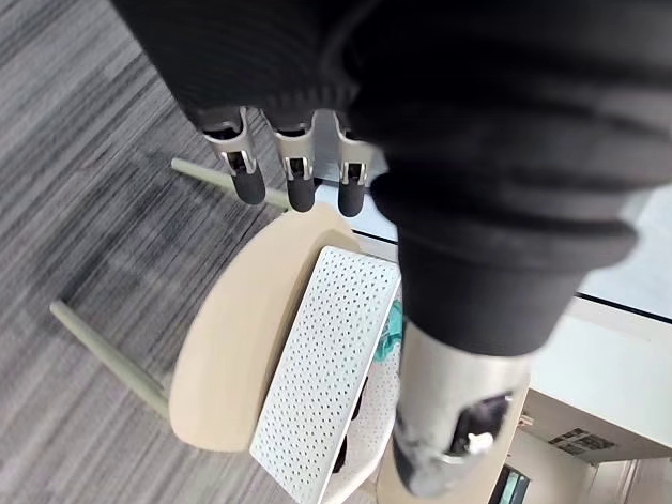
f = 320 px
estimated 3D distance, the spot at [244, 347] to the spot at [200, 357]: 6.2 cm
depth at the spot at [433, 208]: 8.1 cm
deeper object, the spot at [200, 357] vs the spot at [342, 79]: The spot at [200, 357]
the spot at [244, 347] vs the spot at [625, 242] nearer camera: The spot at [625, 242]
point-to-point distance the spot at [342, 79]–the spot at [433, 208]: 3.6 cm
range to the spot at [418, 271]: 9.8 cm
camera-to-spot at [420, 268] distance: 9.7 cm
